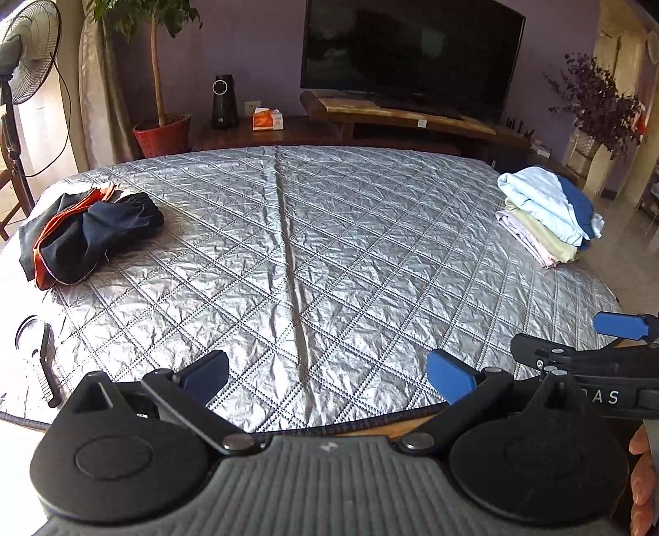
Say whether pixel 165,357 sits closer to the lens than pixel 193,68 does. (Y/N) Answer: Y
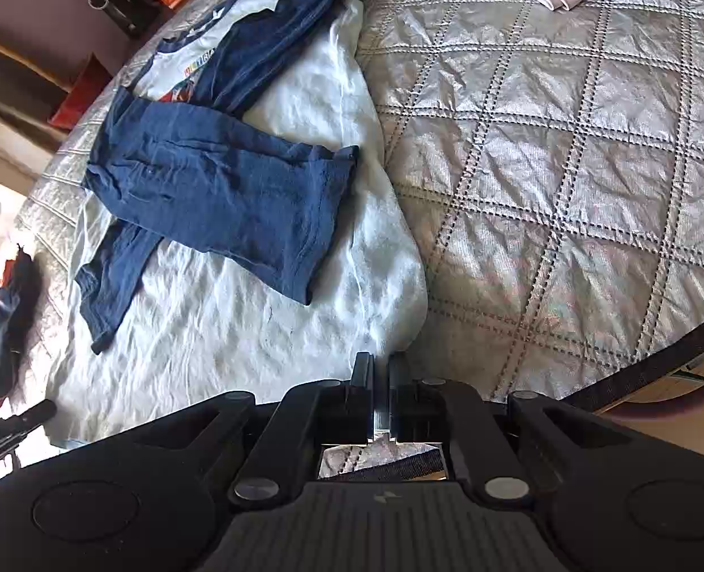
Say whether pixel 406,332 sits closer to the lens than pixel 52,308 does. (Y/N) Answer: Y
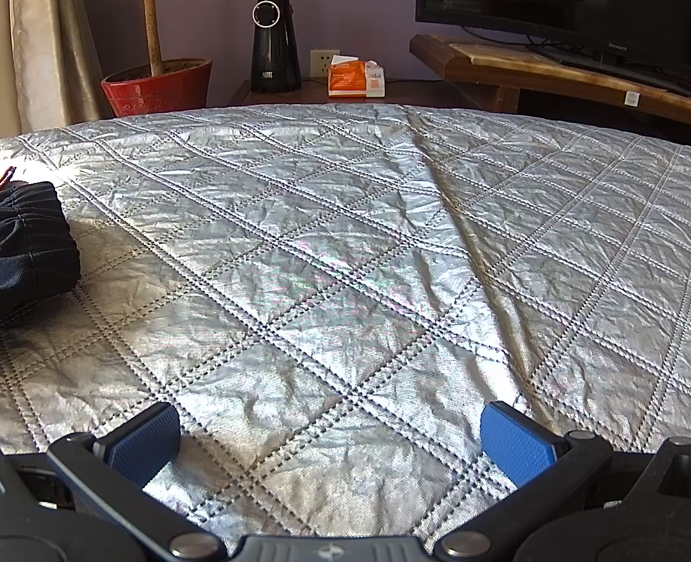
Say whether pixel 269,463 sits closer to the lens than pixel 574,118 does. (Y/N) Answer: Y
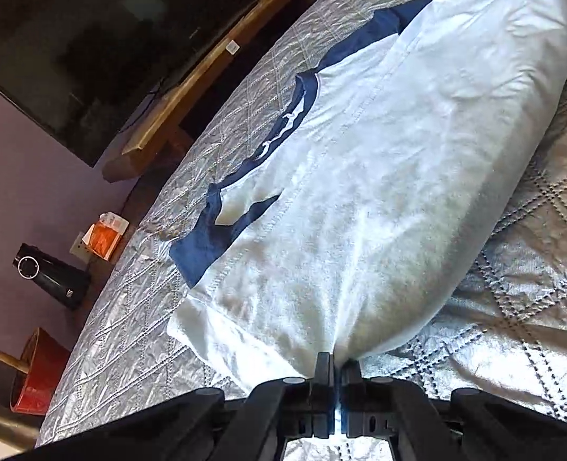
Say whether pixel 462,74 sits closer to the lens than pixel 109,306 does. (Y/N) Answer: Y
